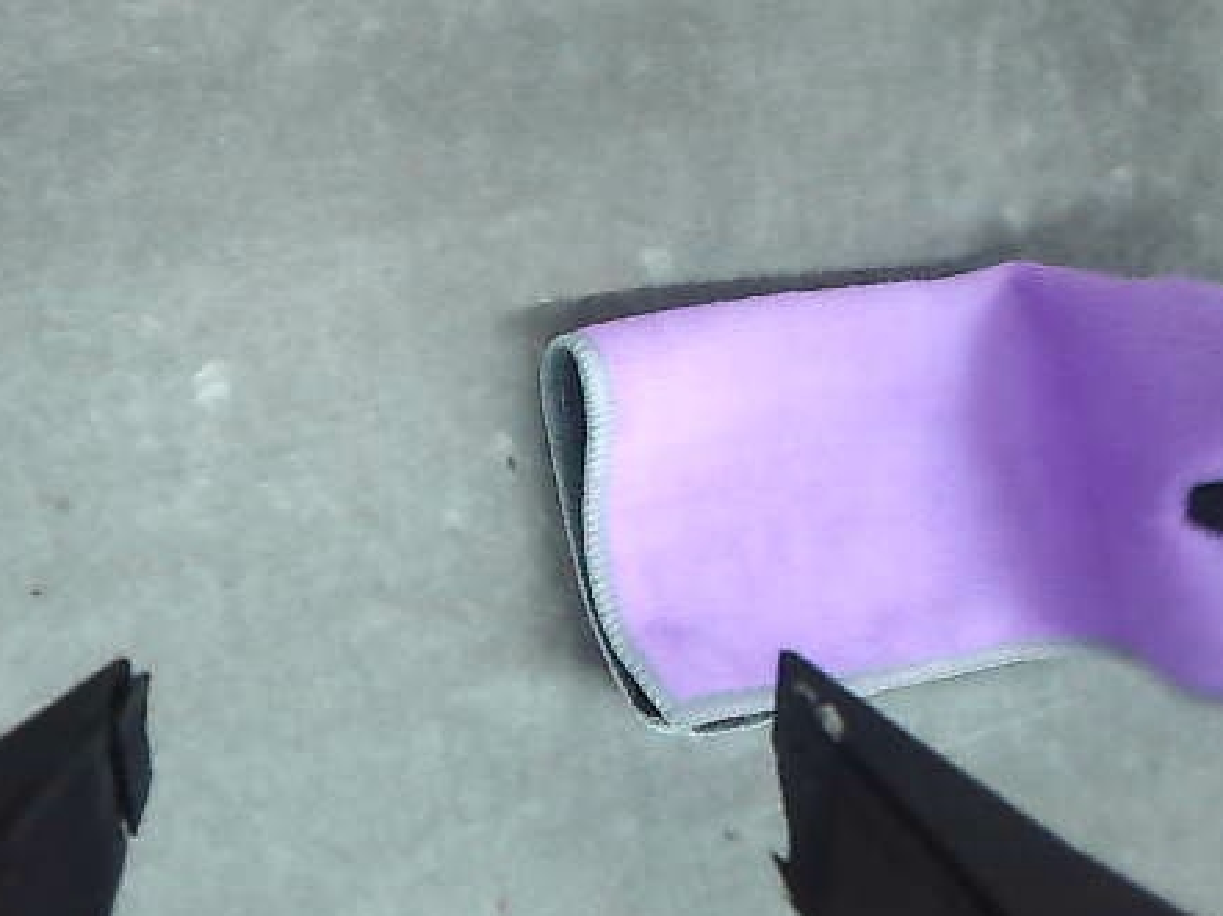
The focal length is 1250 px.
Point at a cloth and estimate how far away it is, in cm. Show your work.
Pixel: (925, 480)
Opposite edges: (921, 282), (942, 675)
Size in pixels = sqrt((942 - 921)^2 + (675 - 282)^2) = 394 px
Actual size: about 11.3 cm
Depth = focal length * actual size / size in pixels = 1250 * 11.3 / 394 = 35.9 cm
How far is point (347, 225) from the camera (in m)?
0.313
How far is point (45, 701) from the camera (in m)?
0.284
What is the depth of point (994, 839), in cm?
9.1
